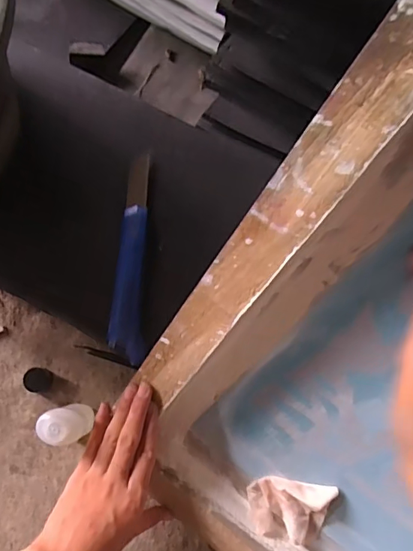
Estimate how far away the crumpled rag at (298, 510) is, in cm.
39.4
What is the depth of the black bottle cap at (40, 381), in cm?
46.0
